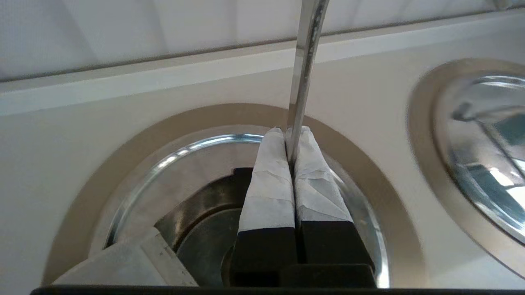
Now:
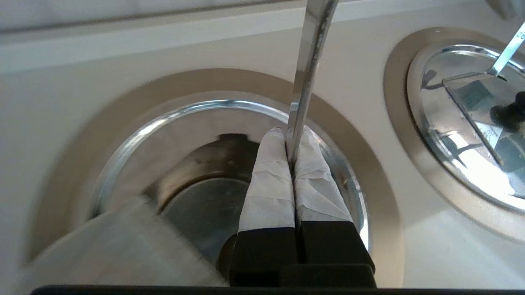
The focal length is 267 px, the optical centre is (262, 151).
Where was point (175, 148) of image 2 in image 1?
[191, 181]
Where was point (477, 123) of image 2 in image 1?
[517, 161]
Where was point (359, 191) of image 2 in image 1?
[378, 230]
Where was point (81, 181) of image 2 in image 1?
[101, 210]
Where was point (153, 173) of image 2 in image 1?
[168, 205]
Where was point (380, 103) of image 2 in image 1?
[403, 138]
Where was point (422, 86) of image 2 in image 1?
[454, 118]
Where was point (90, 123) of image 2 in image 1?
[116, 154]
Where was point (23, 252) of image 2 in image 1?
[43, 276]
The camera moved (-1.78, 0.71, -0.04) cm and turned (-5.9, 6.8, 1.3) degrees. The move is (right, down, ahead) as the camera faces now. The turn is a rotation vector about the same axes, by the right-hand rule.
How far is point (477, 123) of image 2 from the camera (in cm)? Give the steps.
In image 1: (517, 161)
Lens distortion: small
With the camera's turn undone = (517, 161) rotated by (5.9, -6.8, -1.3) degrees = (463, 129)
Disparity in x = 463 − 477 = -14 px
Pixels from centre = 463 − 262 = 201 px
Depth = (focal length × move right − pixels from centre × move ahead) / disparity = (267 × (-1.78) − 201 × (-0.04)) / (-14) = (-475.26 − (-8.04)) / (-14) = -467.22 / (-14) = 33.4 cm
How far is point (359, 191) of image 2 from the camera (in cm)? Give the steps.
In image 1: (378, 230)
Lens distortion: small
With the camera's turn undone = (378, 230) rotated by (5.9, -6.8, -1.3) degrees = (341, 196)
Disparity in x = 341 − 359 = -18 px
Pixels from centre = 341 − 262 = 79 px
Depth = (focal length × move right − pixels from centre × move ahead) / disparity = (267 × (-1.78) − 79 × (-0.04)) / (-18) = (-475.26 − (-3.16)) / (-18) = -472.1 / (-18) = 26.2 cm
